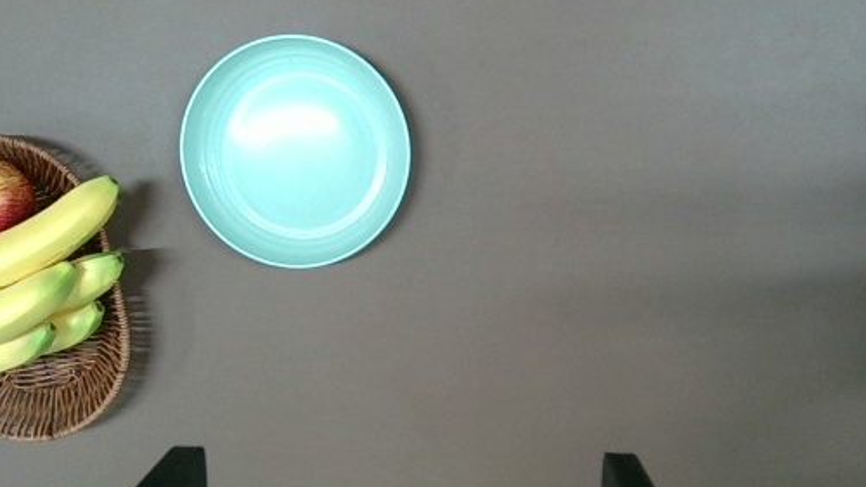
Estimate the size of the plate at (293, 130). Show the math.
True size ~ 19.8 cm
Edges: (295, 35), (295, 267)
Apparent size = 267 - 35 = 232 px
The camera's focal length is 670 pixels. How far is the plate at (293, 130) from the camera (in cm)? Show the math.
Distance = focal length * true size / apparent size = 670 * 19.8 / 232 = 57.2 cm
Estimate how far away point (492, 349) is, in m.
0.621
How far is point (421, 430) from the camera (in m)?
0.634
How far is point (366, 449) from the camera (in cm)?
63.8
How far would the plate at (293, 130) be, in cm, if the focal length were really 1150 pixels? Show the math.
Distance = focal length * true size / apparent size = 1150 * 19.8 / 232 = 98.1 cm
